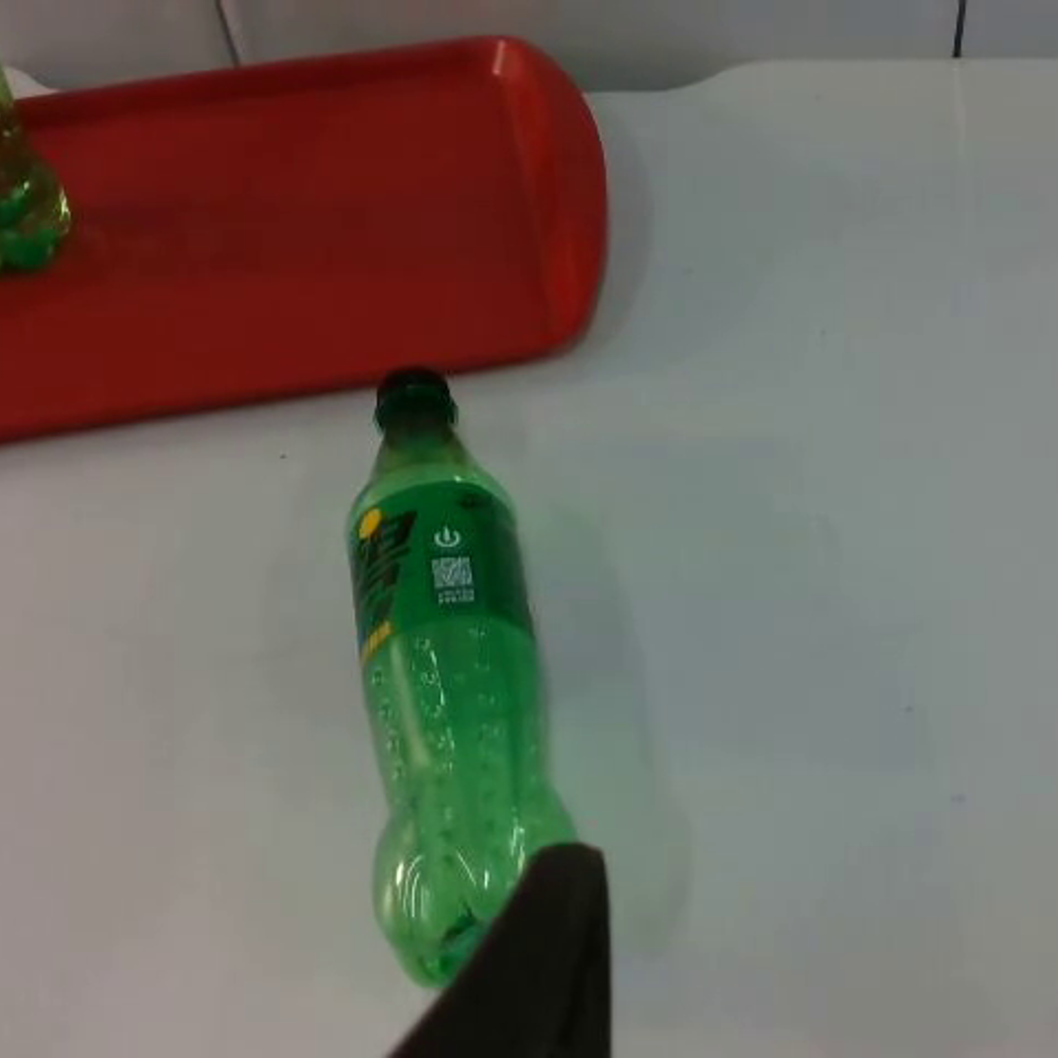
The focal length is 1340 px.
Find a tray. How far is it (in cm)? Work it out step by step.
Pixel: (307, 225)
Endpoints: (54, 264), (605, 180)
Size in pixels = sqrt((605 - 54)^2 + (264 - 180)^2) = 557 px
Real size: about 26.3 cm
Distance = focal length * real size / size in pixels = 1340 * 26.3 / 557 = 63.3 cm
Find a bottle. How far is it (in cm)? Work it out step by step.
Pixel: (450, 666)
Endpoints: (364, 681), (536, 668)
Size in pixels = sqrt((536 - 364)^2 + (681 - 668)^2) = 172 px
Real size: about 5.4 cm
Distance = focal length * real size / size in pixels = 1340 * 5.4 / 172 = 42.1 cm
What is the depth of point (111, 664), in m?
0.493
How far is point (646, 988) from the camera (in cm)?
40.5
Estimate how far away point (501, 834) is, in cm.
38.6
